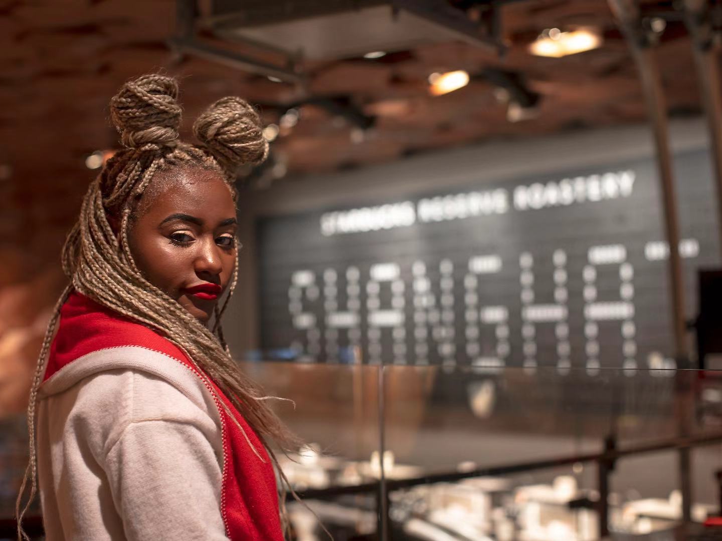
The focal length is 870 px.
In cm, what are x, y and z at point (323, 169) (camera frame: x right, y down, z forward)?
(-34, -92, 790)

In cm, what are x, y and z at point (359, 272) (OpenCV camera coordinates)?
(-1, 2, 781)

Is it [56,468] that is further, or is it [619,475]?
[619,475]

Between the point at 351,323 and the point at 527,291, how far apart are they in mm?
1811

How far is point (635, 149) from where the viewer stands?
6.34m

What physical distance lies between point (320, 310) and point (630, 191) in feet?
10.0

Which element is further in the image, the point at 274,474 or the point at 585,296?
the point at 585,296

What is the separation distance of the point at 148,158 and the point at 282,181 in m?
7.21

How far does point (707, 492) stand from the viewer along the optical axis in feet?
6.08

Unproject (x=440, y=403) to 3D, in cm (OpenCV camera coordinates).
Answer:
(24, 40, 263)

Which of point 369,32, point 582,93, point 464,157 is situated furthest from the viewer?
point 464,157

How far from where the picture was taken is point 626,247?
6250 mm

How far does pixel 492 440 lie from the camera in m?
3.72

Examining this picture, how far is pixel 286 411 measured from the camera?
2.07 meters

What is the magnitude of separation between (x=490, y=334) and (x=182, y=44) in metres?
4.51

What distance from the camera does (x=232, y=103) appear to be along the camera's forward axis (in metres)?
1.33

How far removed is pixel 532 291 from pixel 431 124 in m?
1.49

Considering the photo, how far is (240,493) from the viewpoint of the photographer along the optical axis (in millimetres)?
1124

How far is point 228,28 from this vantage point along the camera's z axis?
2802mm

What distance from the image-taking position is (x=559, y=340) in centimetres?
653

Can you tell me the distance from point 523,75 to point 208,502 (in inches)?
178

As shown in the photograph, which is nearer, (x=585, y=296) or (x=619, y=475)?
(x=619, y=475)

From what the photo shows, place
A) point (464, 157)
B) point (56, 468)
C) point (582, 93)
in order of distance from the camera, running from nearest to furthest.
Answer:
point (56, 468) → point (582, 93) → point (464, 157)
